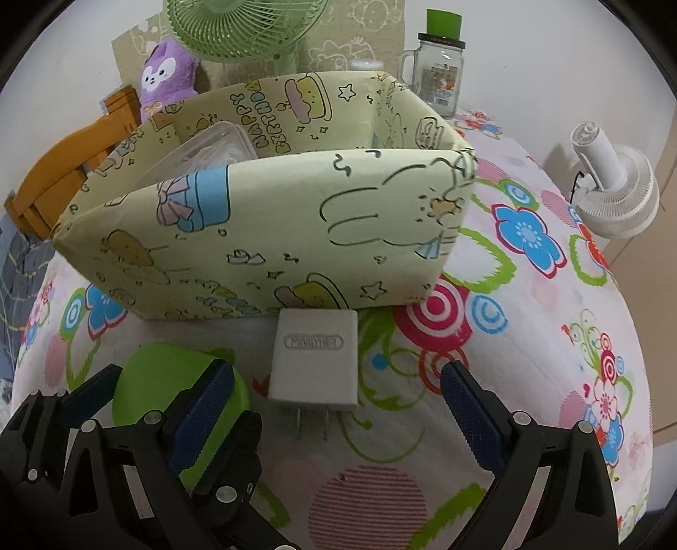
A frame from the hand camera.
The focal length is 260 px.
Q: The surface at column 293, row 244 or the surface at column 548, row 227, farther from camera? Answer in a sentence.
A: Given the surface at column 293, row 244 and the surface at column 548, row 227, the farther one from the lens is the surface at column 548, row 227.
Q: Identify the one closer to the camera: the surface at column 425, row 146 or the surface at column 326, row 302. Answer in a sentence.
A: Of the two, the surface at column 425, row 146 and the surface at column 326, row 302, the one nearest the camera is the surface at column 425, row 146.
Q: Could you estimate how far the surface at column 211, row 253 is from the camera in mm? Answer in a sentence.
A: Along the camera's viewing axis, the surface at column 211, row 253 is 91 mm out.
